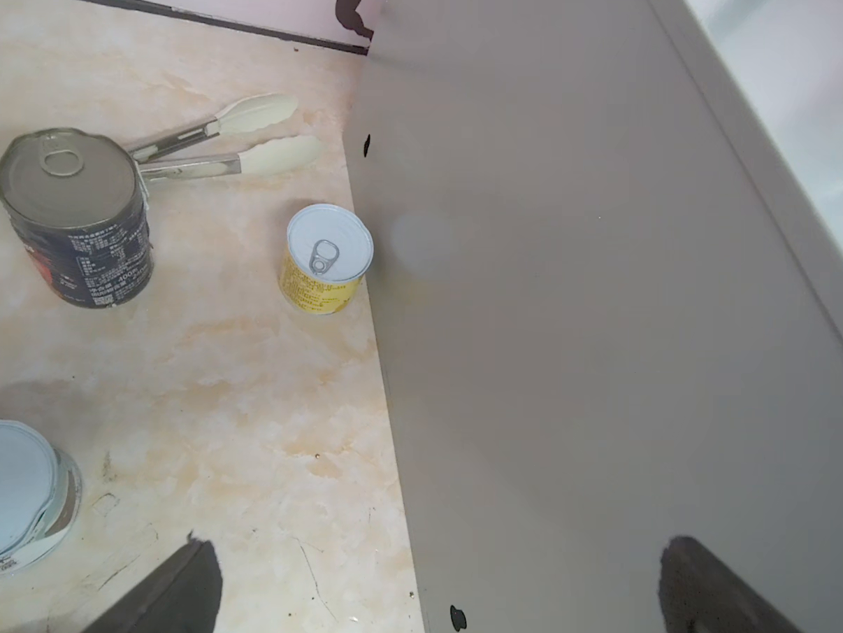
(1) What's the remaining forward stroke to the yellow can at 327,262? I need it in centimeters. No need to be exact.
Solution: Approximately 31 centimeters.
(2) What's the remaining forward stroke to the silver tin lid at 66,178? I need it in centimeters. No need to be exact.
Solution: Approximately 24 centimeters.
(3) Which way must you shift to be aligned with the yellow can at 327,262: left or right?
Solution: Left.
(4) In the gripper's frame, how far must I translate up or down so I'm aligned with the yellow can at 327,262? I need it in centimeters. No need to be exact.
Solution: Down by 6 centimeters.
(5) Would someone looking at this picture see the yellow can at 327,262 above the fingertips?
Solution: Yes.
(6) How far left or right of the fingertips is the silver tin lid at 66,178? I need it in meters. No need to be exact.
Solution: Left by 0.23 meters.
